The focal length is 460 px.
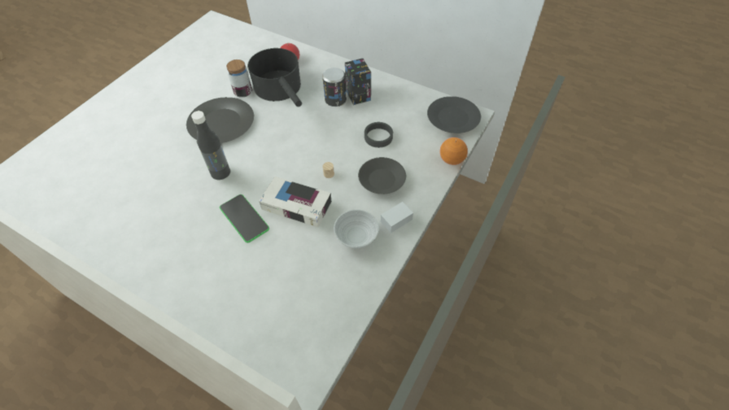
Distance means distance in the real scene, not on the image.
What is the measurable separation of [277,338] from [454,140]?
739 mm

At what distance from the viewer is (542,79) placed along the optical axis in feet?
8.499

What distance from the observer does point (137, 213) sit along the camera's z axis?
4.264 ft

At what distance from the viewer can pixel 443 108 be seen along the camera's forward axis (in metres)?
1.538

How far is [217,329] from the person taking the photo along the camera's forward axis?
1097 millimetres

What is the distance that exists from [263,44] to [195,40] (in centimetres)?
26.7

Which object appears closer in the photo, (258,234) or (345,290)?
(345,290)

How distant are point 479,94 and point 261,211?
0.998m

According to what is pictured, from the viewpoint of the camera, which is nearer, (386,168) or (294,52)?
(386,168)

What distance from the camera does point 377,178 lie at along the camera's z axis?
1.363m

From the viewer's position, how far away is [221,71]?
167.0 centimetres

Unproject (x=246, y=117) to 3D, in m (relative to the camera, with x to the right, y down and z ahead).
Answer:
(-0.386, -0.287, 1.510)

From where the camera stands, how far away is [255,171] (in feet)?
4.556

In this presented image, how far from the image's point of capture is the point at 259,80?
1507 mm

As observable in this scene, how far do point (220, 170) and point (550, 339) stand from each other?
1.316 metres

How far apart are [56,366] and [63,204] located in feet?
2.385

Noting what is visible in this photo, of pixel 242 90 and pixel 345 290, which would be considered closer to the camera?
pixel 345 290

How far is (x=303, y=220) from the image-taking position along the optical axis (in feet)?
4.158

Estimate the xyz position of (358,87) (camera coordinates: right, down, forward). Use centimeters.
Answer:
(-2.0, -38.4, 150.4)

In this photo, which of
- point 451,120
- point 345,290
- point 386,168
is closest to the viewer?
point 345,290

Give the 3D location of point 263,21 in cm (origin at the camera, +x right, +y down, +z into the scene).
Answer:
(-46.7, -84.6, 212.3)

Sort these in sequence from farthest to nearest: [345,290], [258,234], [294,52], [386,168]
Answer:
[294,52]
[386,168]
[258,234]
[345,290]

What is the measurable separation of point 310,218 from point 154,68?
0.928 meters
